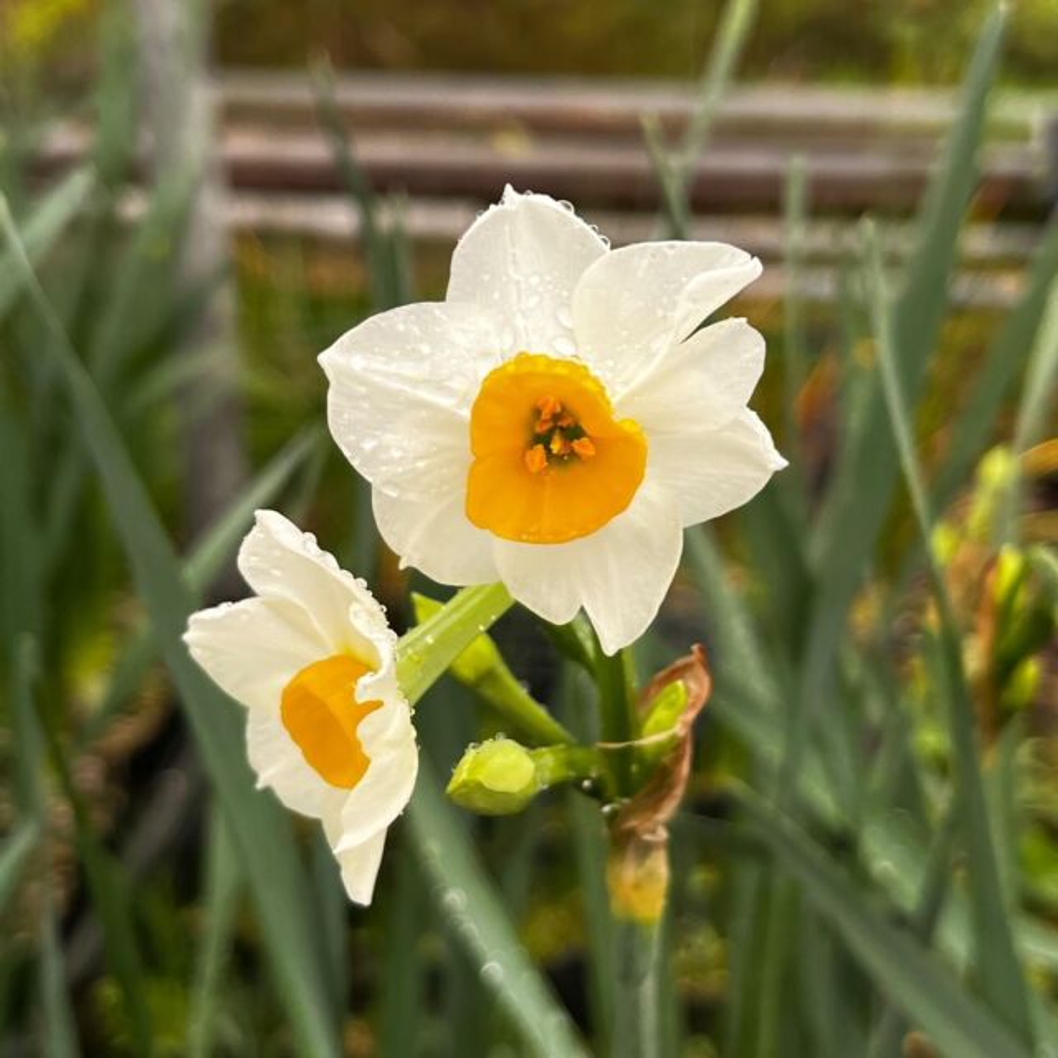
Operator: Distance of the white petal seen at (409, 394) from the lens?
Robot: It's about 15.3 centimetres away.
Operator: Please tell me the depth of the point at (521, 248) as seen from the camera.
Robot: Estimated at 15.3 centimetres.
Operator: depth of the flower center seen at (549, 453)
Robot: 15.6 centimetres from the camera.
